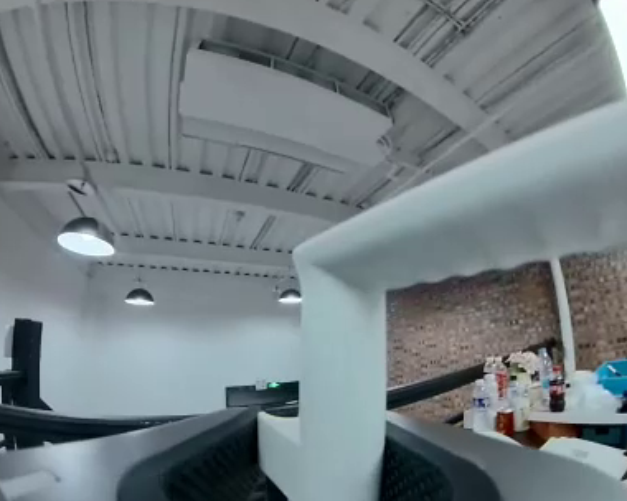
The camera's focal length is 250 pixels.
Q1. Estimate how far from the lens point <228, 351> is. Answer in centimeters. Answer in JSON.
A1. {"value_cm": 544.8}

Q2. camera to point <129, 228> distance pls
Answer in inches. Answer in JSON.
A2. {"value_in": 142.3}

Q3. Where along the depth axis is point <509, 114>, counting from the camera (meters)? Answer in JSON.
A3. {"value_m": 1.931}

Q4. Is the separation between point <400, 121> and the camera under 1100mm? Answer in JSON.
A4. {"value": false}

